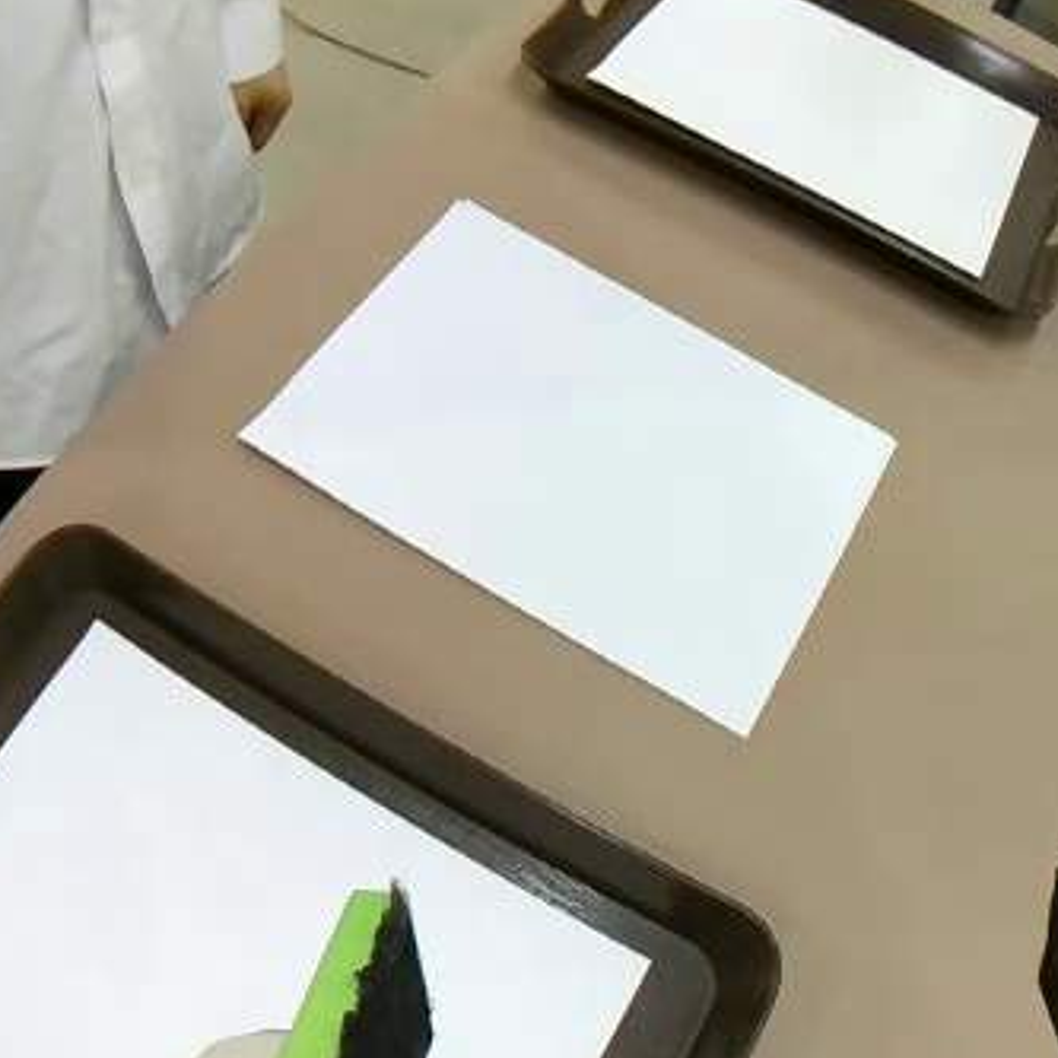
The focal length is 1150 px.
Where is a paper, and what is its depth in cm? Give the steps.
Location: (516, 414)
Edges: (348, 321), (821, 589)
Apparent span = sqrt((821 - 348)^2 + (589 - 321)^2) = 544 px
Real span: about 29.5 cm
Depth = focal length * real span / apparent span = 1150 * 29.5 / 544 = 62.4 cm
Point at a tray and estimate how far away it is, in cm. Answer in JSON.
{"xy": [678, 1053], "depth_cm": 46.6}
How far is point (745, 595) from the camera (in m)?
0.586
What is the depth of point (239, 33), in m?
0.708
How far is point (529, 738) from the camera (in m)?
0.524
